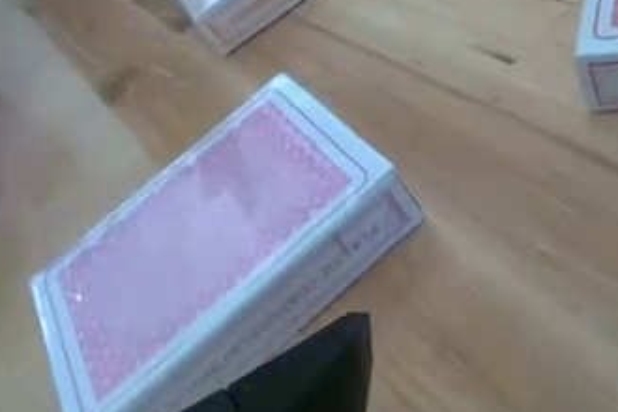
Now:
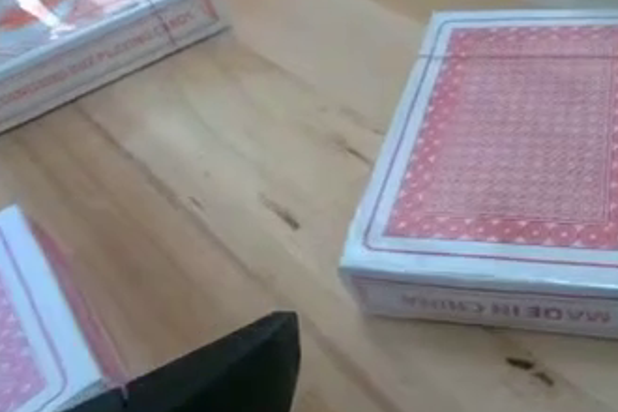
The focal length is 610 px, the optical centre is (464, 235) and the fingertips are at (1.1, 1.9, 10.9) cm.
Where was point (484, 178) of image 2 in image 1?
out of view
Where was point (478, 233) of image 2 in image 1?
out of view
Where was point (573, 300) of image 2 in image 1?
out of view
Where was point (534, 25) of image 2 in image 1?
out of view
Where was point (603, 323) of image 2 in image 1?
out of view
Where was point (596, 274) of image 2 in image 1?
out of view
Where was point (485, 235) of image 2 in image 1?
out of view
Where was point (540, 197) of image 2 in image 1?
out of view
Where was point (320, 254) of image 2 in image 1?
[539, 77]
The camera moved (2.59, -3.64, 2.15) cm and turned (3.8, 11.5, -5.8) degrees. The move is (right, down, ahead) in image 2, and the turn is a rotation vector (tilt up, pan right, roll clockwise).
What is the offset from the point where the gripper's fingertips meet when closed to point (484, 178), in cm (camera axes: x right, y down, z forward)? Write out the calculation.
Same point in image 1: out of view, so can't triangulate
Depth by eye ~ 13.3 cm
Right of the camera = (x - centre x) * depth / focal length = (484 - 464) * 13.3 / 610 = 0.4 cm
Down from the camera = (y - centre y) * depth / focal length = (178 - 235) * 13.3 / 610 = -1.2 cm
Offset = (right, down, depth) - fingertips = (0.4, -1.2, 13.3) - (1.1, 1.9, 10.9) = (-0.7, -3.1, 2.4) cm
Between the fingers? no
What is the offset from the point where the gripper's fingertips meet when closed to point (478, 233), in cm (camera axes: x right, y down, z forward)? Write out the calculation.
Same point in image 1: out of view, so can't triangulate
Depth by eye ~ 12.4 cm
Right of the camera = (x - centre x) * depth / focal length = (478 - 464) * 12.4 / 610 = 0.3 cm
Down from the camera = (y - centre y) * depth / focal length = (233 - 235) * 12.4 / 610 = 0.0 cm
Offset = (right, down, depth) - fingertips = (0.3, 0.0, 12.4) - (1.1, 1.9, 10.9) = (-0.8, -1.9, 1.5) cm
Between the fingers? no
